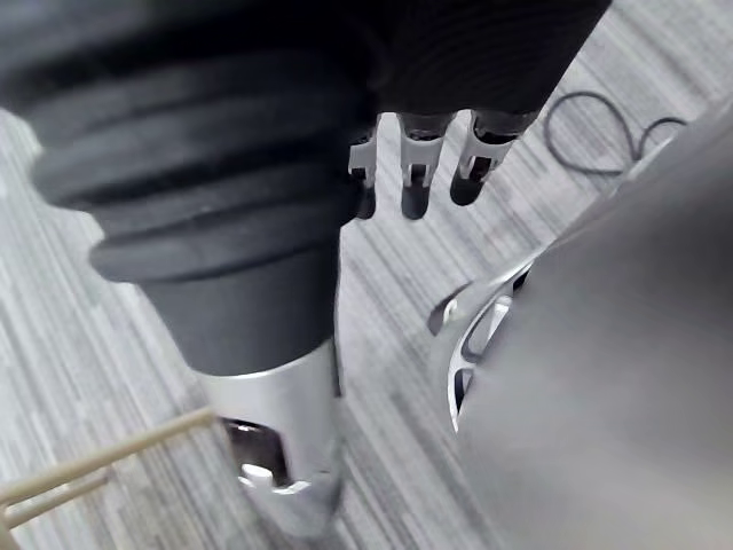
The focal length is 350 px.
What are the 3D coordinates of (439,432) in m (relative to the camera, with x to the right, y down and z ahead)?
(0.130, 0.232, 0.559)

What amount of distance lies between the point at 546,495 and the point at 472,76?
0.405 feet

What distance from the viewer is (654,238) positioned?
3.64 inches

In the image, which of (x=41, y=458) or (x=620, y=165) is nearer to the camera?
(x=620, y=165)

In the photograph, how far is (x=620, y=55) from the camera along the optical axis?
1.743 ft

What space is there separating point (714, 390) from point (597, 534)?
0.051 m

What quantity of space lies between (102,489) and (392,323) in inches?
28.92

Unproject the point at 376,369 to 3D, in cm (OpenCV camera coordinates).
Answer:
(3.0, 13.9, 59.7)

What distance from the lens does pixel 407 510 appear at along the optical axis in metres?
0.563

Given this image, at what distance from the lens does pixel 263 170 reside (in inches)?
2.00

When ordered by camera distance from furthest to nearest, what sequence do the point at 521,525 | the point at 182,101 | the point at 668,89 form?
the point at 668,89 > the point at 521,525 > the point at 182,101

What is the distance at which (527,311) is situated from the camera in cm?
13.4

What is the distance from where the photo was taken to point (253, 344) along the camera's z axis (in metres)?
0.061

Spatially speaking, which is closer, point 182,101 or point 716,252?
point 182,101

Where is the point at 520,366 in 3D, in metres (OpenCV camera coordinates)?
(0.059, 0.028, 0.127)

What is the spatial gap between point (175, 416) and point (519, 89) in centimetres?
80.6

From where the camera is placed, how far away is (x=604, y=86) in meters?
0.534

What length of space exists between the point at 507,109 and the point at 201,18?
0.275 ft

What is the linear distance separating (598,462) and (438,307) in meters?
0.485

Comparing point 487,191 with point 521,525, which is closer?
point 521,525

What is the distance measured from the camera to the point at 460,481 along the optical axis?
0.544m

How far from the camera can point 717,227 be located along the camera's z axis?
78 millimetres

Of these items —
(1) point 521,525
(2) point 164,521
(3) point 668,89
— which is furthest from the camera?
(2) point 164,521
